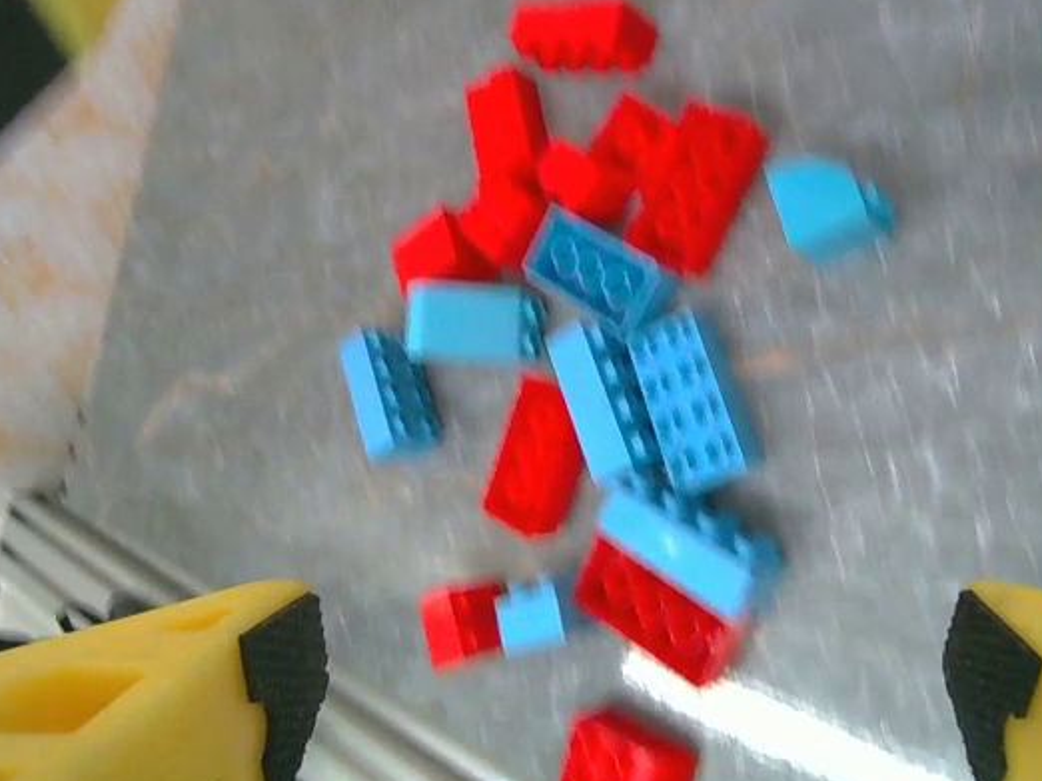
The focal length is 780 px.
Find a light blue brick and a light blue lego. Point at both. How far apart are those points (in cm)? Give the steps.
Light blue brick: at (470, 322), depth: about 34.8 cm
Light blue lego: at (575, 262), depth: about 33.3 cm
Difference across the image: about 5.4 cm
Depth difference = 34.8 - 33.3 = 1.5 cm
Straight-line distance = sqrt(difference across the image^2 + depth difference^2) = sqrt(5.4^2 + 1.5^2) = 5.6 cm
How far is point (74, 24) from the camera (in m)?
0.166
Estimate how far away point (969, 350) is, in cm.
26.3
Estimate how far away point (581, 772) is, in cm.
29.5
